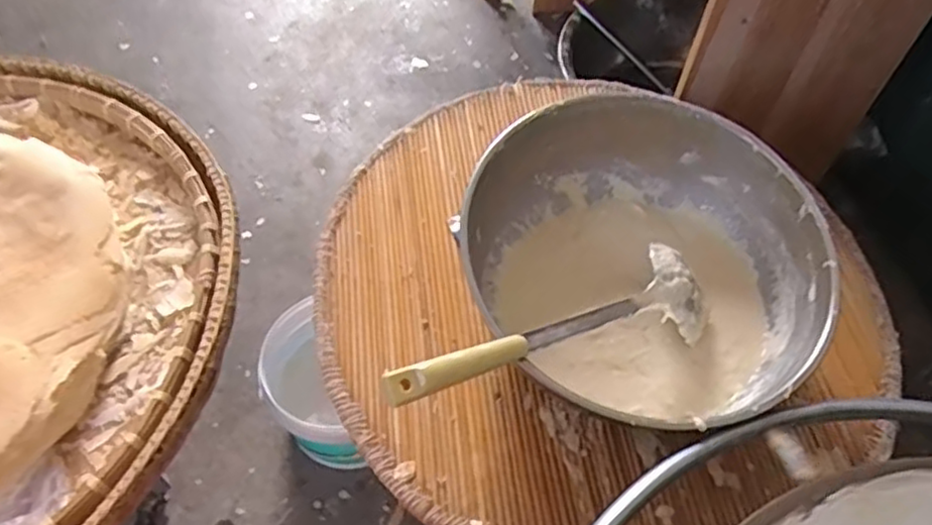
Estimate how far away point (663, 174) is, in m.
0.62
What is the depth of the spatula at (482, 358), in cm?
61.2
